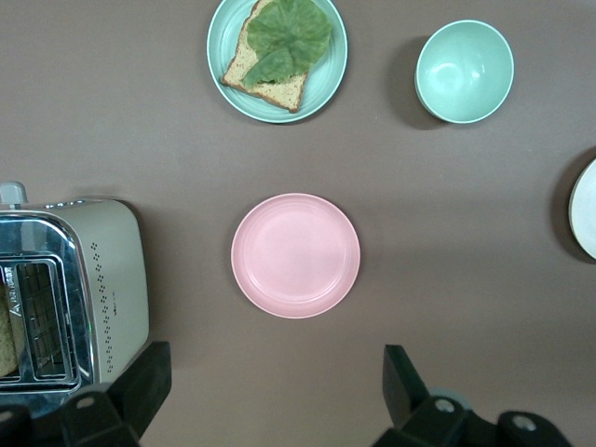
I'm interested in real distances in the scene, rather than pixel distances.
the spot at pixel (320, 201) / the spot at pixel (101, 53) distance ... 0.387 m
lens-to-spot at pixel (122, 388) distance ... 0.116 m
further back: the spot at pixel (413, 408) or the spot at pixel (147, 56) ... the spot at pixel (147, 56)
